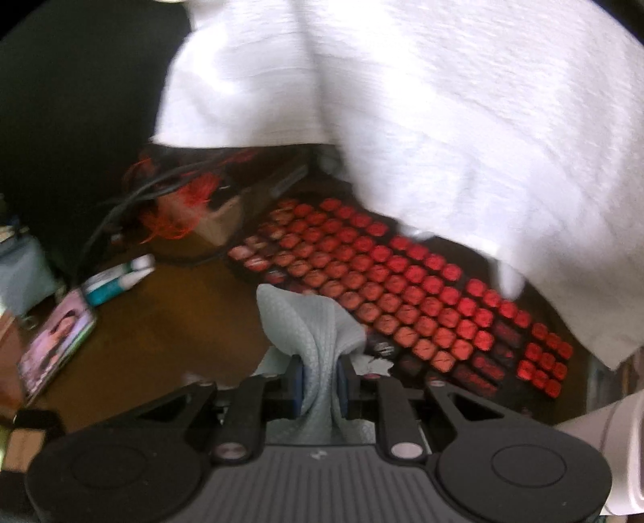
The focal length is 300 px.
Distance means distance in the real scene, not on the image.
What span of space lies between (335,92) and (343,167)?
0.158 meters

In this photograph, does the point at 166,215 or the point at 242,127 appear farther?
the point at 166,215

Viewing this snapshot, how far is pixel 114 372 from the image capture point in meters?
0.244

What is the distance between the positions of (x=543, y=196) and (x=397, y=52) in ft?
0.532

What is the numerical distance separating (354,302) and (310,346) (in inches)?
5.20

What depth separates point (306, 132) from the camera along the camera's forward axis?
0.277 metres

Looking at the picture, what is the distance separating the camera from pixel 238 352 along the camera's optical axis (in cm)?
25.8

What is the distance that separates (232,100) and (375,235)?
0.194 meters

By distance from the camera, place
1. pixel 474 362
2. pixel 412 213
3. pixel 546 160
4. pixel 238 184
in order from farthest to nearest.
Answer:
pixel 238 184
pixel 412 213
pixel 474 362
pixel 546 160

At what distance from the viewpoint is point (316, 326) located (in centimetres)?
13.3

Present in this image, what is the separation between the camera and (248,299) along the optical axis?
284 millimetres

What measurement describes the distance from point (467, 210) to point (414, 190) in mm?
50

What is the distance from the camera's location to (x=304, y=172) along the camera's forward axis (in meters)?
0.366

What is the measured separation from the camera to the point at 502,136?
162 mm

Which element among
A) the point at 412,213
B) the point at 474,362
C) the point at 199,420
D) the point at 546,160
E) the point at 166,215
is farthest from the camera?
the point at 166,215

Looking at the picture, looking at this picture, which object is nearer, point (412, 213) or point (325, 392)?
point (325, 392)

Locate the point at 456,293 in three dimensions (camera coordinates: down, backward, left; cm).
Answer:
(0.0, -24.7, -12.1)

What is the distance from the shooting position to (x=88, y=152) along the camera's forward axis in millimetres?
215

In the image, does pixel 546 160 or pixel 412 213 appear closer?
pixel 546 160

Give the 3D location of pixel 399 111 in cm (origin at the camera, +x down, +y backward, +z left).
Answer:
(-12.8, -17.8, -5.6)

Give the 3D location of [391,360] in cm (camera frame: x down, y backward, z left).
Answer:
(5.2, -22.5, -5.5)

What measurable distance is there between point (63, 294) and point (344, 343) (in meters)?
0.371

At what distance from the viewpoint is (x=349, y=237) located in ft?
0.923
